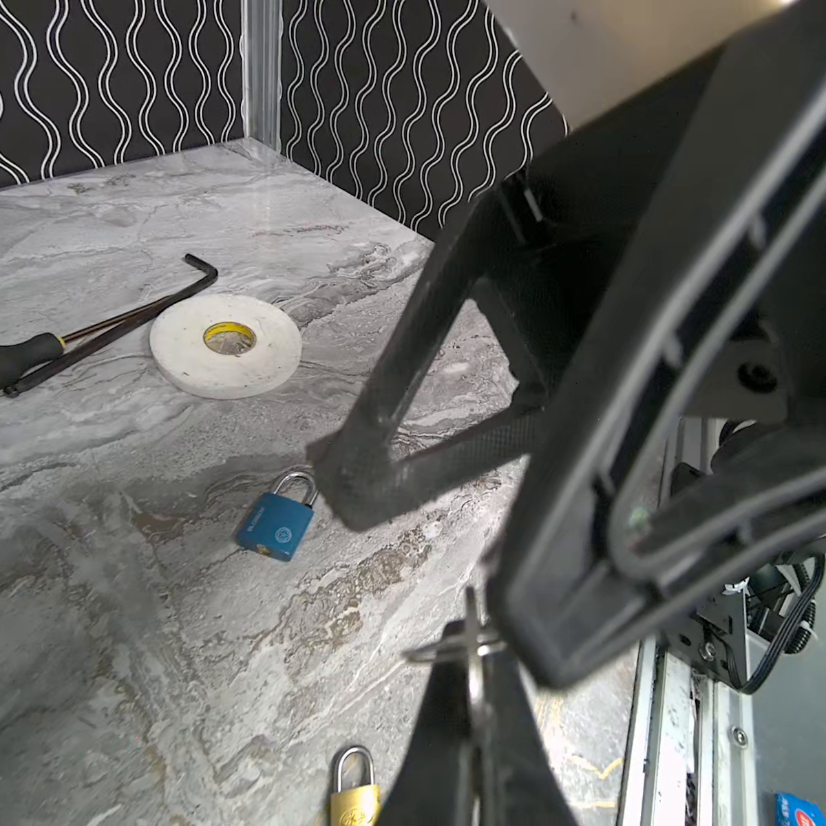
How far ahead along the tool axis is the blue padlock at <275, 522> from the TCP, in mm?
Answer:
180 mm.
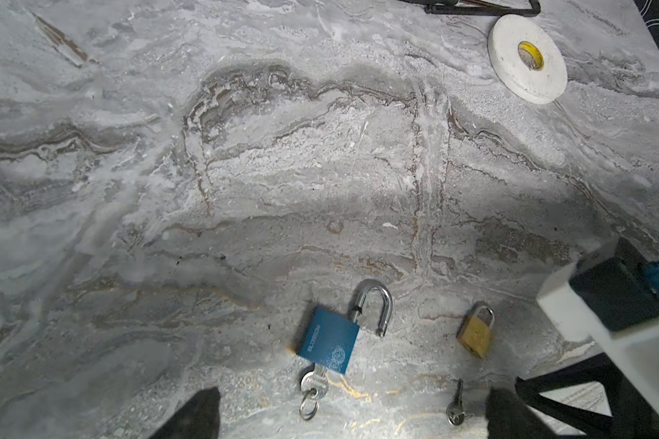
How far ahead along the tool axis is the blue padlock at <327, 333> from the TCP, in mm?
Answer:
114 mm.
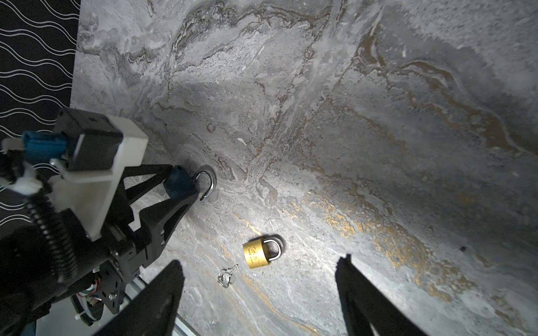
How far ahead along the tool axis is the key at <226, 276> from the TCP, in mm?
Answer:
82 mm.
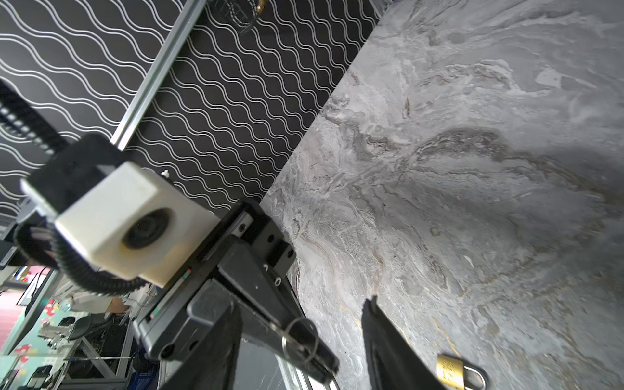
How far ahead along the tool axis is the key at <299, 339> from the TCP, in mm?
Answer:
6 mm.
